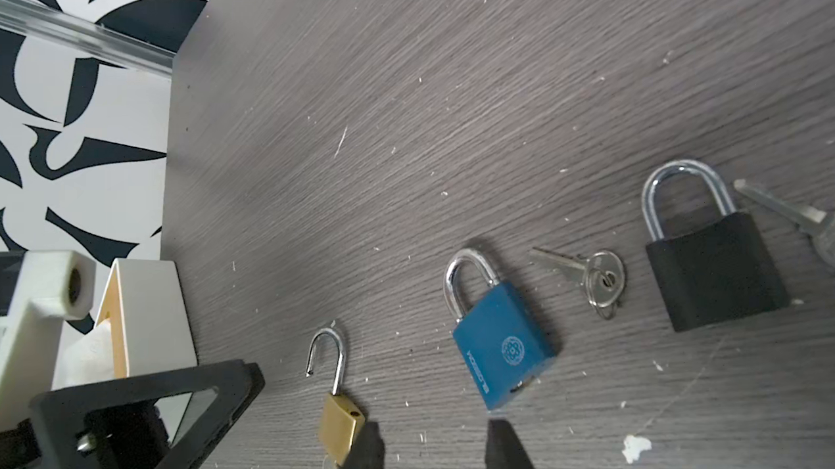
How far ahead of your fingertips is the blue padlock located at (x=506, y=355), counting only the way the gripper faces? 6.8 cm.
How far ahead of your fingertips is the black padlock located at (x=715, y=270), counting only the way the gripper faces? 4.6 cm.
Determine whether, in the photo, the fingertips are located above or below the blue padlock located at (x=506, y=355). Below.
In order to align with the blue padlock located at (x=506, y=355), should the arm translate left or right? Right.
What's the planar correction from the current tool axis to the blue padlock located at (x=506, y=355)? 2.9 cm right; 4.7 cm down.
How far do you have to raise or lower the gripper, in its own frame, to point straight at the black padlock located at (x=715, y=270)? 0.8 cm up.
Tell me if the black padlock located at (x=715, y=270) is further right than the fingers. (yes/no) Yes.
